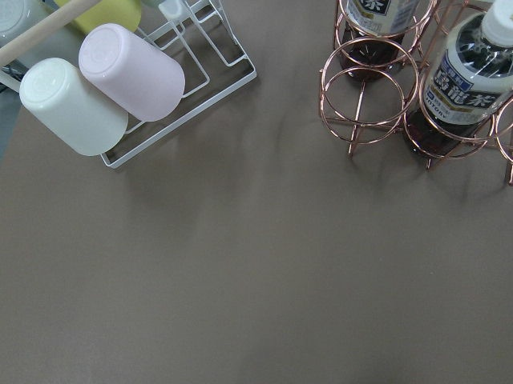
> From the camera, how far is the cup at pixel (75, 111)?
I'd estimate 13.8in.
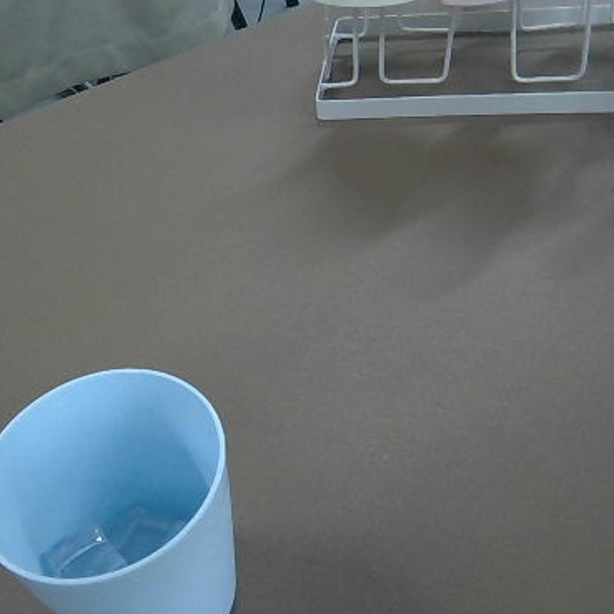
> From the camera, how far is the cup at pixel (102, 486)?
I'd estimate 11.4in.
